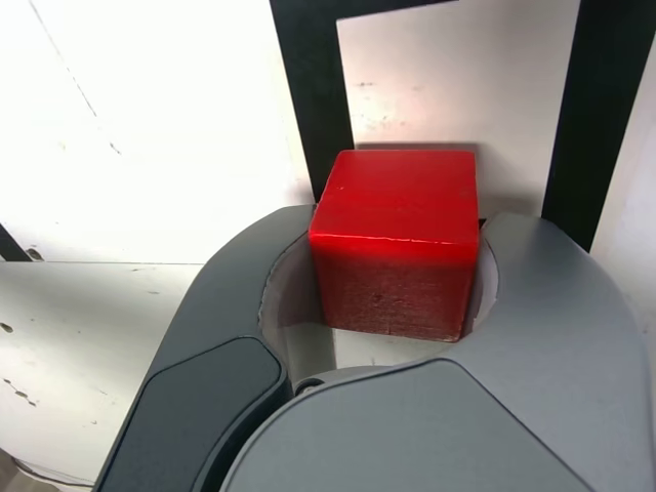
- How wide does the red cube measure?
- I'd estimate 0.040 m.
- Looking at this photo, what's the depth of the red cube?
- Roughly 0.095 m.
